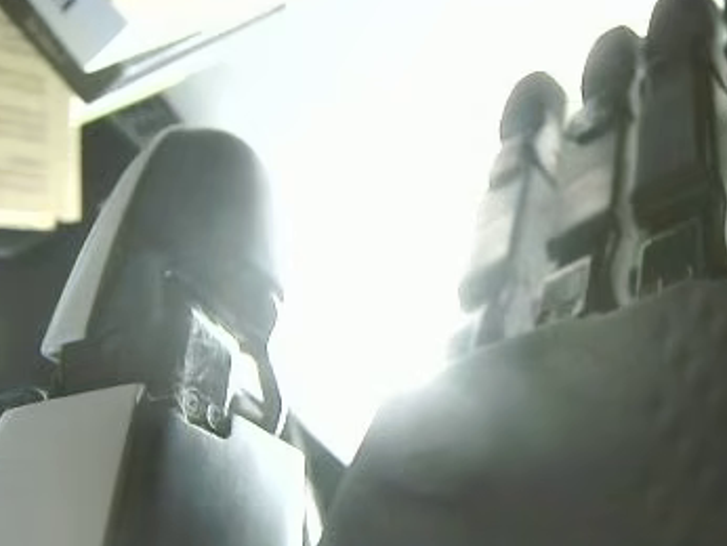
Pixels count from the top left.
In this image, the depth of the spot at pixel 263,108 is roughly 0.609 m.
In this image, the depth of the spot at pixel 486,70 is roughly 0.491 m.
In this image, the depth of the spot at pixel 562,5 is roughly 0.442 m.
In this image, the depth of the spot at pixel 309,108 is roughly 0.587 m.
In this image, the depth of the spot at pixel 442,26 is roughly 0.493 m.
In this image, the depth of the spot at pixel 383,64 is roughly 0.531 m.
